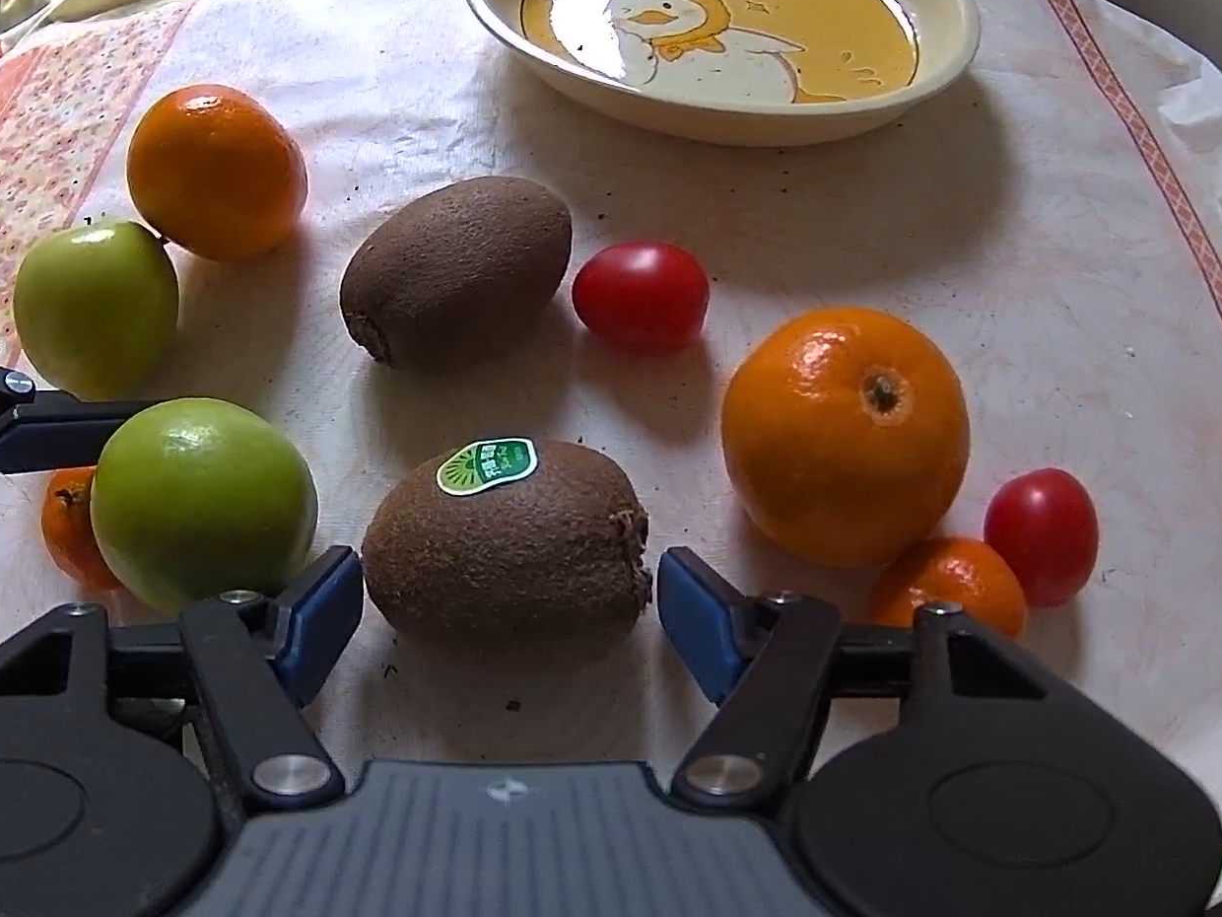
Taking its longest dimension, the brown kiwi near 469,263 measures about 2.6 inches.
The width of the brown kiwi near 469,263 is 1.8 inches.
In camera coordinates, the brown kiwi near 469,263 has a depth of 7.0 inches.
